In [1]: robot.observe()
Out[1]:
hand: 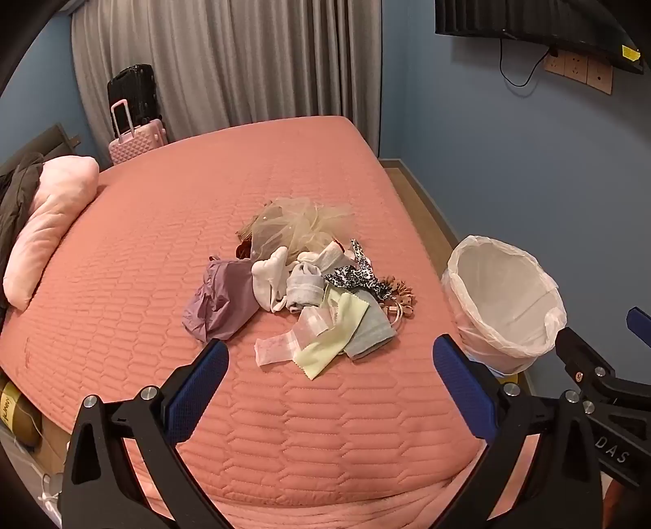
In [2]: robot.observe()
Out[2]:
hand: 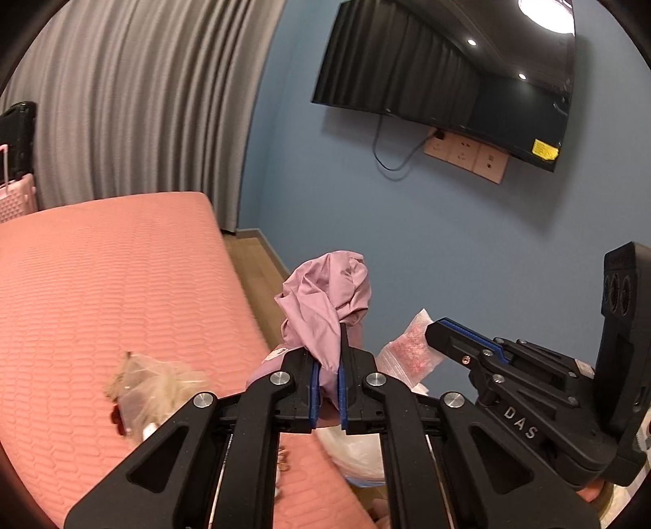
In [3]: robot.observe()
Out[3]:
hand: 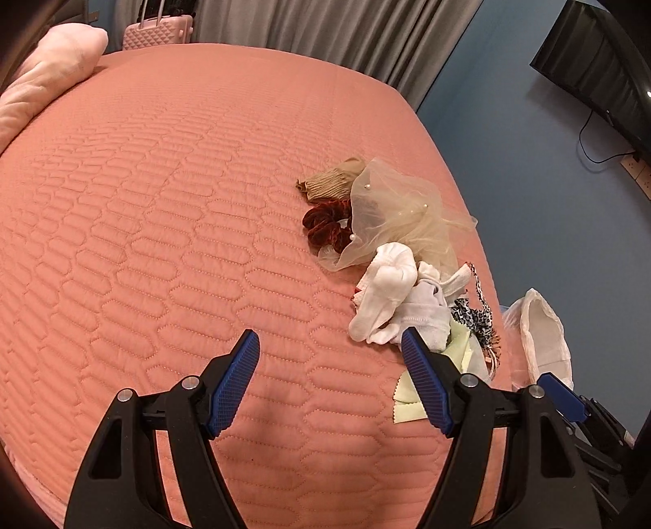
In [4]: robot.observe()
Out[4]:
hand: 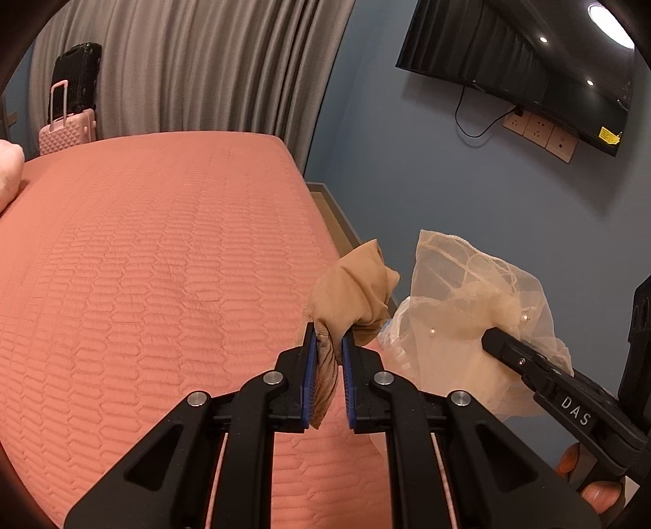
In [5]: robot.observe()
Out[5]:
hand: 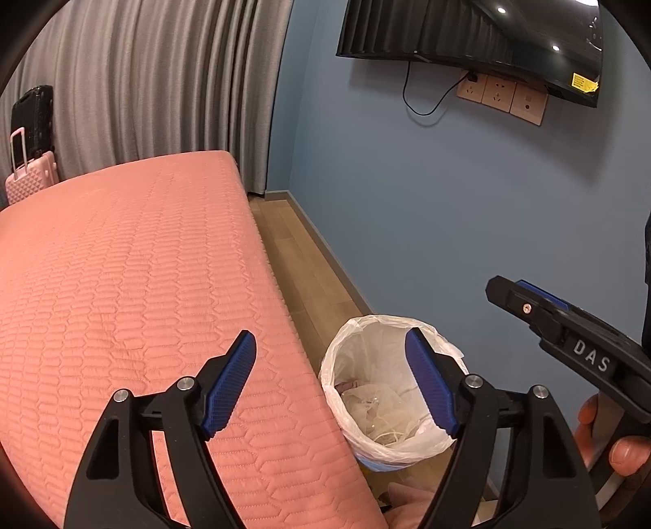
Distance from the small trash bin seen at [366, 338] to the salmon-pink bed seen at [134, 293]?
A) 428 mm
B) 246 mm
A) 428 mm
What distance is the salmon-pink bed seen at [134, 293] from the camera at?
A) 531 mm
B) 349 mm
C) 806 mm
B) 349 mm
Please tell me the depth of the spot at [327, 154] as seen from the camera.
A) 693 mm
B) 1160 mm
B) 1160 mm
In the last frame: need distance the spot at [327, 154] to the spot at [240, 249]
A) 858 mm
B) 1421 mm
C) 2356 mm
A) 858 mm
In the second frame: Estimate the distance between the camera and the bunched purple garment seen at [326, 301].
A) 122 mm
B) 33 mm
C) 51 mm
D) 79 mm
A) 122 mm
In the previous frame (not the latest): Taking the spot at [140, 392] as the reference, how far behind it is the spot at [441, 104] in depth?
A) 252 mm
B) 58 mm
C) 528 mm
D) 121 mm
C) 528 mm
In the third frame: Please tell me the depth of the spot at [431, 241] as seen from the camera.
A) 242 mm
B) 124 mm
A) 242 mm
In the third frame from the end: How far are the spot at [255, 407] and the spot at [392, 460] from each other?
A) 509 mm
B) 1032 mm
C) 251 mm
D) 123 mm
D) 123 mm
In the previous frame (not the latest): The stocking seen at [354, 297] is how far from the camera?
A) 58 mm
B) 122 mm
B) 122 mm
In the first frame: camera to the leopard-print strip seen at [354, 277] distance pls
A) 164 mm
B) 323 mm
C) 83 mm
B) 323 mm
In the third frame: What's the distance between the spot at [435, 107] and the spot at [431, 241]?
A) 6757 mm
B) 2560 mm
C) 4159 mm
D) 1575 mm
D) 1575 mm
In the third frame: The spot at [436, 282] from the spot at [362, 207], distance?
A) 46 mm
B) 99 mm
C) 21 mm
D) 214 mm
B) 99 mm
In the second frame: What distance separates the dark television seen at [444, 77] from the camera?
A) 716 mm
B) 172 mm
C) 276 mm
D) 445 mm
D) 445 mm
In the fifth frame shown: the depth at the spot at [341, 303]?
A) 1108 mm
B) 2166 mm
A) 1108 mm
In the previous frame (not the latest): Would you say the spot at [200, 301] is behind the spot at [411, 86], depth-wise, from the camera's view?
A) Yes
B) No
B) No
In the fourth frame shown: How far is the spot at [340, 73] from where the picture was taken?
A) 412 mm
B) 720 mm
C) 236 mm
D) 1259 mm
D) 1259 mm
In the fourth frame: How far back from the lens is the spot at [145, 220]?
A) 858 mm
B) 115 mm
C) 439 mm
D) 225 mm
C) 439 mm
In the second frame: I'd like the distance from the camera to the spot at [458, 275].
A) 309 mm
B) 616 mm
B) 616 mm
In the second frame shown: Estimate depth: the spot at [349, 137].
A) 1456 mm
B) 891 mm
B) 891 mm
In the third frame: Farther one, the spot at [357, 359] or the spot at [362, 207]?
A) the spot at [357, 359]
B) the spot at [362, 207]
B) the spot at [362, 207]
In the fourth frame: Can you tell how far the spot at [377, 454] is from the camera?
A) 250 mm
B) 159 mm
A) 250 mm
